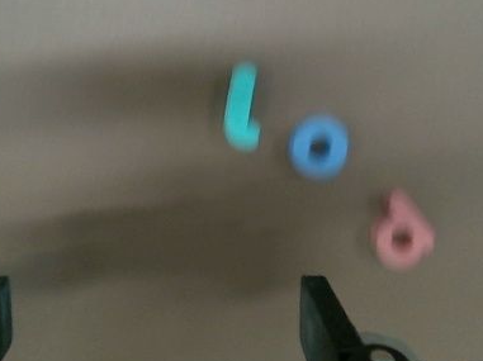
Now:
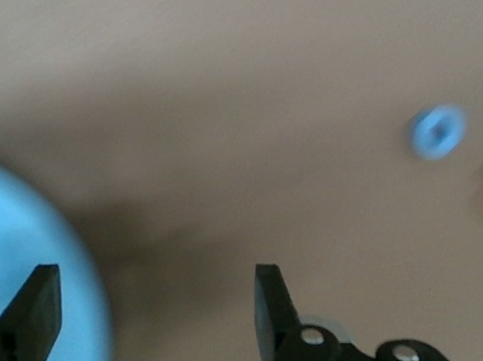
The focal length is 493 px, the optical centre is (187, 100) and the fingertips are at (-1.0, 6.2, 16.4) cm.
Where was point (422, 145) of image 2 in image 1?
[301, 160]
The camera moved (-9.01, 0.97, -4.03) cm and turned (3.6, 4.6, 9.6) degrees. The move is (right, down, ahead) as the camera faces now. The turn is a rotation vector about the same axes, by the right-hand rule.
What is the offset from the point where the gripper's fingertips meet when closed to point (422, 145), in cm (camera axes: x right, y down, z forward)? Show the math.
Match in image 1: (301, 160)
Lens distortion: small
Corrected for the turn = (301, 160) rotated by (-3.6, -4.6, -9.6) degrees = (272, 174)
Disparity in x = 272 - 422 = -150 px
Pixels from centre = 272 - 187 = 85 px
Depth = (focal length * move right - pixels from centre * move ahead) / disparity = (493 * (-9.01) - 85 * (-4.03)) / (-150) = (-4441.93 - (-342.55)) / (-150) = -4099.38 / (-150) = 27.3 cm
Right of the camera = (x - centre x) * depth / focal length = (422 - 187) * 27.3 / 493 = 13.0 cm
Down from the camera = (y - centre y) * depth / focal length = (145 - 100) * 27.3 / 493 = 2.5 cm
Offset = (right, down, depth) - fingertips = (13.0, 2.5, 27.3) - (-1.0, 6.2, 16.4) = (14.0, -3.7, 10.9) cm
Would the fingertips close on that exact spot? no
